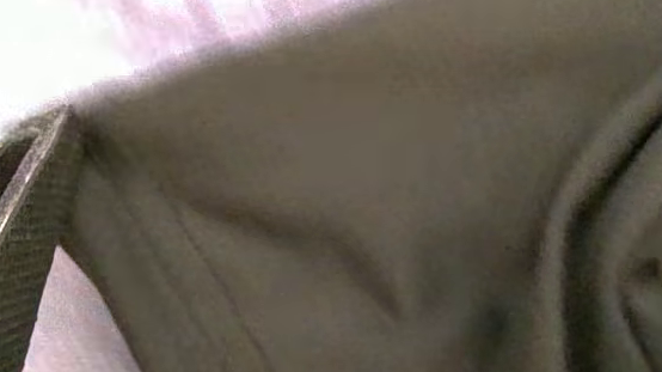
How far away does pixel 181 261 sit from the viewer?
0.13 meters

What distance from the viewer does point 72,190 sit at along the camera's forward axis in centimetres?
12.3

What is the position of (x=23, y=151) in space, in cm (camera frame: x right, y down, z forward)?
(-4.5, -0.5, 11.1)

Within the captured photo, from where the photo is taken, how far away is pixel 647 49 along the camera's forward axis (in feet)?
0.41

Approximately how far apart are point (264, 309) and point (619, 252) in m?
0.06

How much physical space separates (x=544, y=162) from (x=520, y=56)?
0.057 feet

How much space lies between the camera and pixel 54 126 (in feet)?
0.38

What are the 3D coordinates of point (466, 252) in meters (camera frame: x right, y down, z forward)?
(0.022, 0.011, 0.127)

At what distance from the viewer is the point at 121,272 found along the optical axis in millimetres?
130

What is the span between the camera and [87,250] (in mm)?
130

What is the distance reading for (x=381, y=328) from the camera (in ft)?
0.42

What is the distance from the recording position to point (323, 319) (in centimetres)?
12.8

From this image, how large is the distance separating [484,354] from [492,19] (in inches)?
2.11

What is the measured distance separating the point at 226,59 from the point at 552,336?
0.07 meters

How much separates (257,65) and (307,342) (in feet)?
0.15

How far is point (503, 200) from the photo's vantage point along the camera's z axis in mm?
126

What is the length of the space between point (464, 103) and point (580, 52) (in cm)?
2.0

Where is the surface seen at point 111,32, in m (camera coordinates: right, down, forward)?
(-0.040, -0.028, 0.138)
